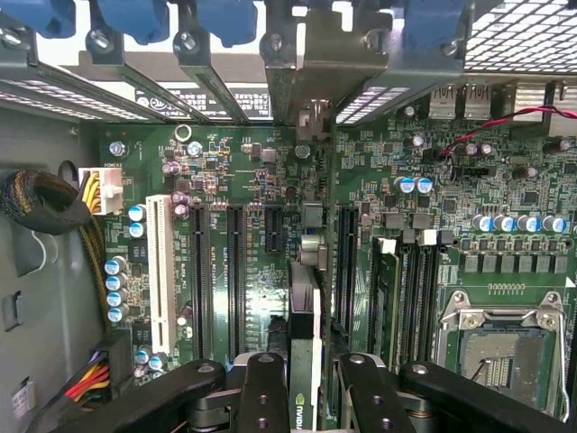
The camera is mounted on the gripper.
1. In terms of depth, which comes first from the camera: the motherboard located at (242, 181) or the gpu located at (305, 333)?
the gpu
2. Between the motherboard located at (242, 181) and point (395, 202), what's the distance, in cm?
8.5 centimetres
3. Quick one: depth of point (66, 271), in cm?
17.5 centimetres
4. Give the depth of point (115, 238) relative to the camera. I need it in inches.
7.7 inches
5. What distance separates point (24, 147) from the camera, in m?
0.145 metres
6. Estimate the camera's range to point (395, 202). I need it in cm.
19.7 centimetres
